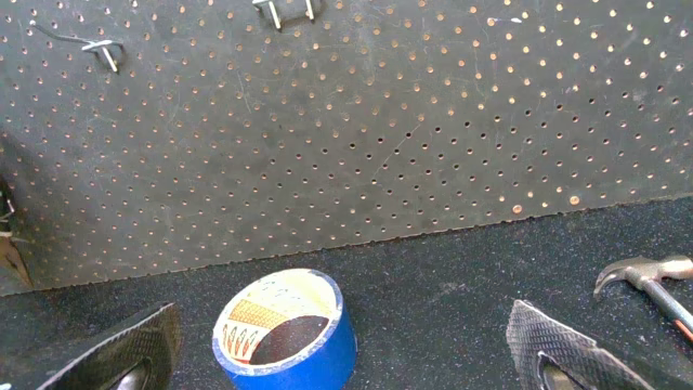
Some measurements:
Question: Sighting down the gripper, is the hooks at <273, 15> within 2 inches of that line? Return a boolean.
Answer: False

Question: hmm, the hammer at <633, 273>... left of my hand or right?
Answer: right

Question: Would you say the tape roll at <319, 363> is left or right of the gripper?
Answer: left

Question: How far off is the tape roll at <319, 363> from whoever took this picture? Answer in inches. No need to be exact. Leave out the unit.
Answer: 9

Question: would 3 inches of forward travel leave the gripper short of the hammer at <633, 273>
Return a boolean.
Answer: True

